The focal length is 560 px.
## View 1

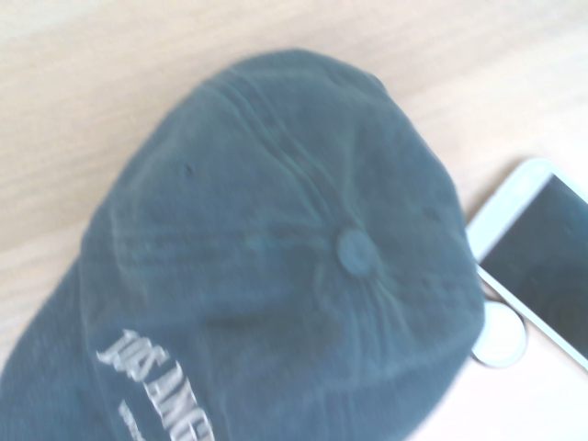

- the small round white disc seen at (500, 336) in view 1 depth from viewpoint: 293 mm.
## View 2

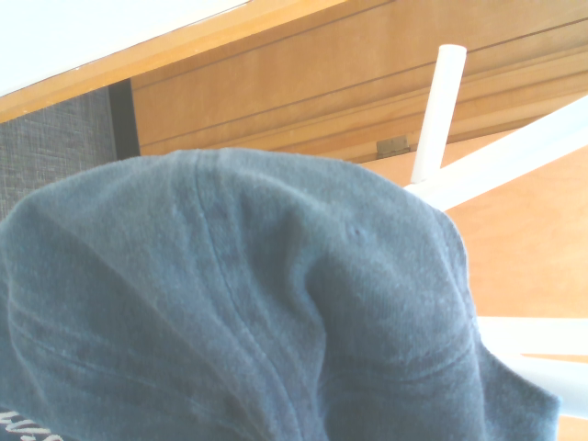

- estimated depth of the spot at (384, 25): 1497 mm.
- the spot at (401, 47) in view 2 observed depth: 1454 mm.
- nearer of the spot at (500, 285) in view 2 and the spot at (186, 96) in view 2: The spot at (500, 285) in view 2.
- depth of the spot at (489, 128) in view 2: 1288 mm.
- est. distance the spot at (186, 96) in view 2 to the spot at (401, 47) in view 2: 833 mm.
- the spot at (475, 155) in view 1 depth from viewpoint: 312 mm.
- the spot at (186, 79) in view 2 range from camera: 1965 mm.
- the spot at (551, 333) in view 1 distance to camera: 293 mm.
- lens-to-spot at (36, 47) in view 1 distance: 321 mm.
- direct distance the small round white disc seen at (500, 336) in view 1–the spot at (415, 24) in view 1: 176 mm.
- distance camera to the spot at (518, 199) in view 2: 1350 mm.
